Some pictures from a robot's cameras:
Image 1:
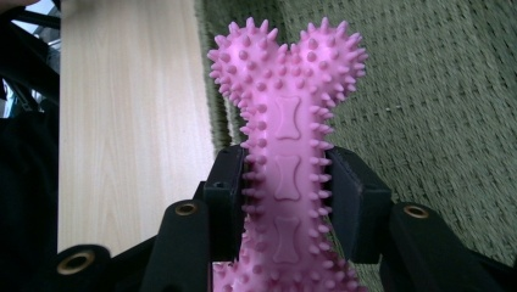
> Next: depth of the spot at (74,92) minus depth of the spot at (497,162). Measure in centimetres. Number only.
13.2
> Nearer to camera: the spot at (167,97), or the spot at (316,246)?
spot at (316,246)
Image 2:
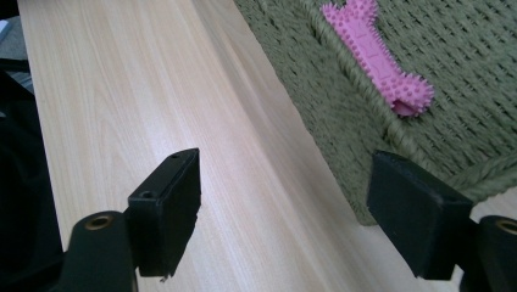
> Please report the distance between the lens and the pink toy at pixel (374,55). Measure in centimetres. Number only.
20.1
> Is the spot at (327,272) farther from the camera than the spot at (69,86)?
no
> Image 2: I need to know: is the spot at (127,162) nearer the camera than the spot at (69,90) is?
yes
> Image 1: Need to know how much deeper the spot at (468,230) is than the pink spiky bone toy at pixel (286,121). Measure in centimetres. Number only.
13.2
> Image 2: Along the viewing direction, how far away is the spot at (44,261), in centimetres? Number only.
29.9
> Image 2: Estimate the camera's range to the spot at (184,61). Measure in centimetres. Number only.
27.2
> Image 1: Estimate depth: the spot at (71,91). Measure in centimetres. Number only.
34.8
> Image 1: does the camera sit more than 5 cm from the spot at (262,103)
yes
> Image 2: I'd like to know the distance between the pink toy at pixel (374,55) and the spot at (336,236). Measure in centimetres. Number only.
14.1
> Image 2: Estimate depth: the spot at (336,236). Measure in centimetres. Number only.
19.8
